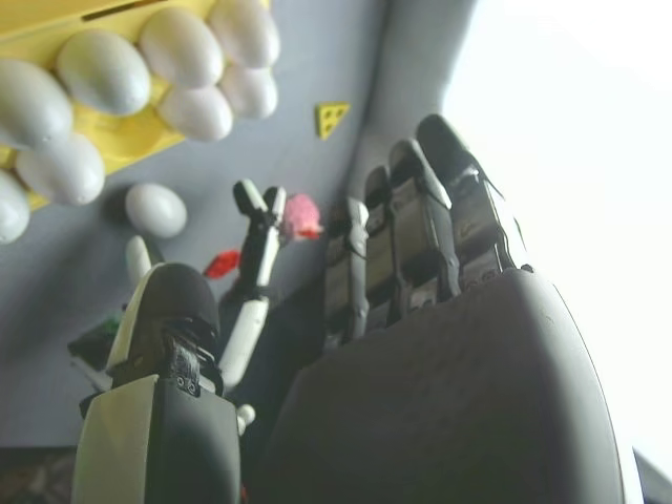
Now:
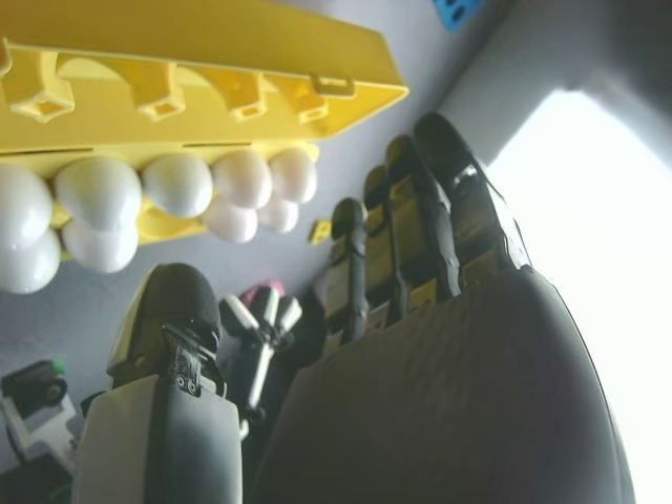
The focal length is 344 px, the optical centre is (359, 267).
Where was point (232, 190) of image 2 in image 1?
[177, 70]
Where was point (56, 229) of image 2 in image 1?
[7, 169]
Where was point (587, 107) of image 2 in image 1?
out of view
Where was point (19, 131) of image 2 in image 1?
out of view
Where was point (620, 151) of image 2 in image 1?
out of view
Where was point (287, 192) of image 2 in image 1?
[246, 58]
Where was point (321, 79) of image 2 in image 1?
out of view
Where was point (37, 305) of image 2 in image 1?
[62, 265]
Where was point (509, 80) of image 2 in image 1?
out of view
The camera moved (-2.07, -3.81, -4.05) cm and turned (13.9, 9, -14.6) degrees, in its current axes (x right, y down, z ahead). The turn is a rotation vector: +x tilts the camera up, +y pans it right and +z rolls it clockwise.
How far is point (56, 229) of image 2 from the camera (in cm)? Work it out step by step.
Same point in image 1: (7, 169)
Lens distortion: too large to triangulate
Estimated depth: about 20.7 cm
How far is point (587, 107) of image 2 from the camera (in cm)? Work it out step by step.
Same point in image 1: out of view, so can't triangulate
Estimated depth: about 29.1 cm
